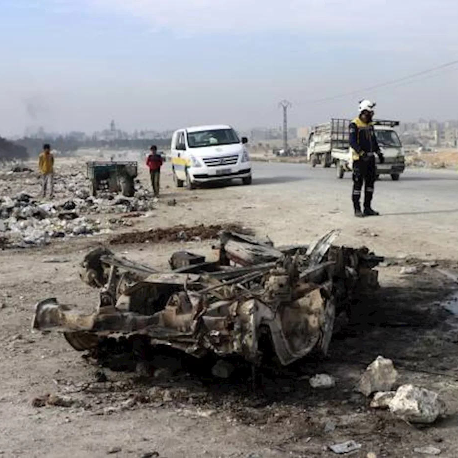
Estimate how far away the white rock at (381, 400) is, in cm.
469.5
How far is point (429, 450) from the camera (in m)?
4.035
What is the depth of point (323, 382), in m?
5.148
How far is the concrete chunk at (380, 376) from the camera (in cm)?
494.9
